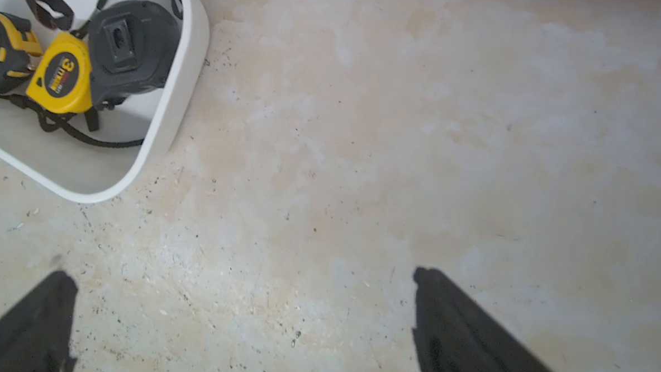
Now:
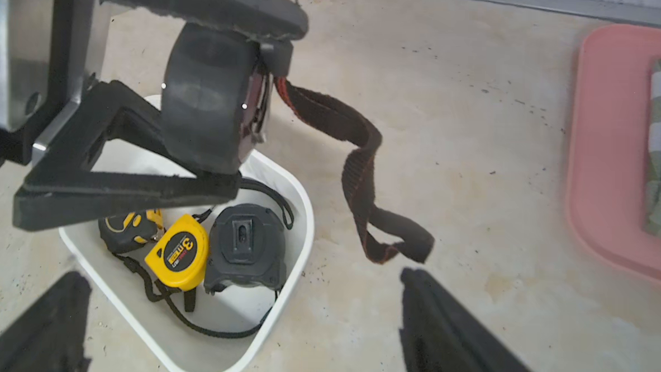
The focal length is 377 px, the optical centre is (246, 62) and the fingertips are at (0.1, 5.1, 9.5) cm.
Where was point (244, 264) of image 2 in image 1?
[128, 71]
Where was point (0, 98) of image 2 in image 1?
out of view
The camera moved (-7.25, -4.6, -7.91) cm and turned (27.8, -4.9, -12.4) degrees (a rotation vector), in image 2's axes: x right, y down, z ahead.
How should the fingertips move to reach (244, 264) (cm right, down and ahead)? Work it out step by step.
Match in image 1: (128, 71)
Lens distortion: small
Corrected for the turn = (128, 71) rotated by (-27.8, 4.9, 12.4) degrees = (130, 241)
Parallax in x = 130 − 244 = -114 px
Pixels from centre = 130 − 246 = -116 px
Depth = (focal length × move right − pixels from centre × move ahead) ÷ parallax = (377 × (-7.25) − (-116) × (-7.91)) ÷ (-114) = (-2733.25 − 917.56) ÷ (-114) = -3650.81 ÷ (-114) = 32.0 cm
Right of the camera ≈ -0.2 cm
Down from the camera ≈ 15.9 cm
Offset = (right, down, depth) − fingertips = (-0.2, 15.9, 32.0) − (0.1, 5.1, 9.5) = (-0.3, 10.8, 22.5) cm
Would the fingertips close on that exact spot? no
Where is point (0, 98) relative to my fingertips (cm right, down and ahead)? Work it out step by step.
Match in image 1: out of view, so can't triangulate
Depth ≈ 10.7 cm
Right of the camera = (x − centre x) × depth ÷ focal length = (0 − 246) × 10.7 ÷ 377 = -7.0 cm
Down from the camera = (y − centre y) × depth ÷ focal length = (98 − 62) × 10.7 ÷ 377 = 1.0 cm
Offset = (right, down, depth) − fingertips = (-7.0, 1.0, 10.7) − (0.1, 5.1, 9.5) = (-7.1, -4.1, 1.2) cm
Would the fingertips close on that exact spot? no
